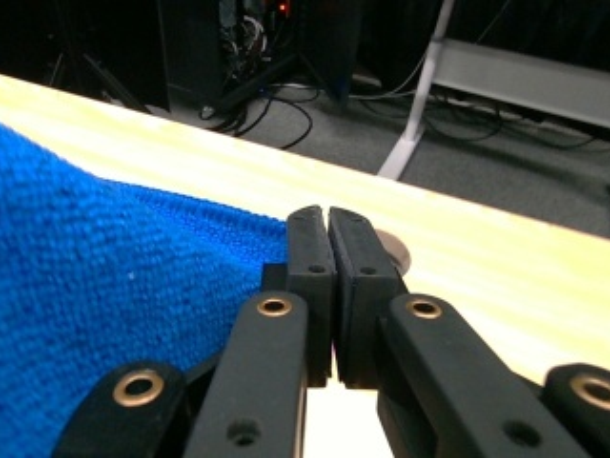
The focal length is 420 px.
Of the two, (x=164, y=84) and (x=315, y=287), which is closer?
(x=315, y=287)

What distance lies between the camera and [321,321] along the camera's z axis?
8.1 centimetres

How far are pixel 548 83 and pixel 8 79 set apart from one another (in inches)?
54.43

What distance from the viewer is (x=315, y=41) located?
1671 millimetres

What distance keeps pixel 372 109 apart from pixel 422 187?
0.529m

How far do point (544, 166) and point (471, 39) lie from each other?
0.540 m

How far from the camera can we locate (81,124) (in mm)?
371

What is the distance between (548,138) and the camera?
1671 millimetres

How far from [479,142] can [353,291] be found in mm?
1710

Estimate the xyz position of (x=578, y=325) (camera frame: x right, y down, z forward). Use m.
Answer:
(0.160, 0.056, 0.246)

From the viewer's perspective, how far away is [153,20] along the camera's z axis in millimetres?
1238

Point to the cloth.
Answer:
[31, 287]

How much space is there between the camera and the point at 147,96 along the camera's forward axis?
1441mm

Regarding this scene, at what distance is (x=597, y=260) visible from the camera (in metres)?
0.286

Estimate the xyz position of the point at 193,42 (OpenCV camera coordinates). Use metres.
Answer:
(-0.364, -0.607, 1.334)

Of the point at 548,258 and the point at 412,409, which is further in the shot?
the point at 548,258

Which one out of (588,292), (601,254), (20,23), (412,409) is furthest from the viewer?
(20,23)

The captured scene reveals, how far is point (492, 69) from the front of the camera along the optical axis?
4.314 feet
